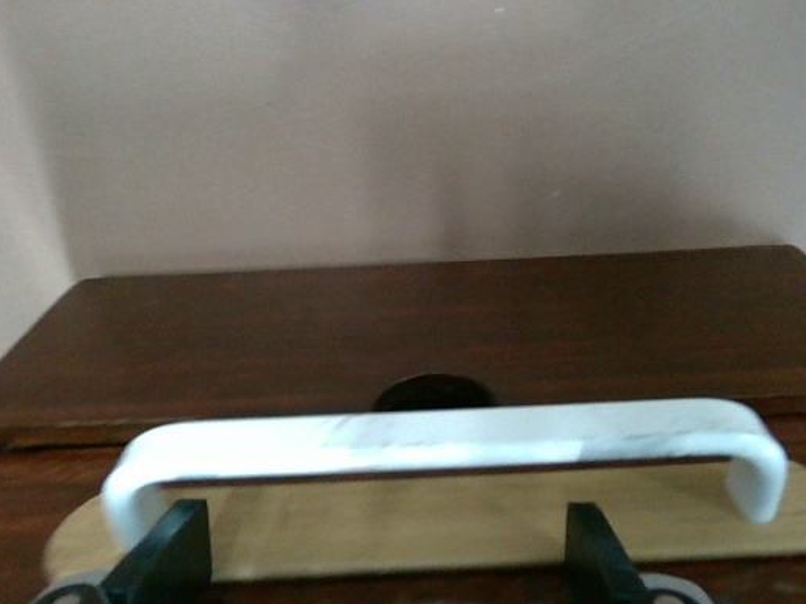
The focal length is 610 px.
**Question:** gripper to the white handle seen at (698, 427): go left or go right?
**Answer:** right

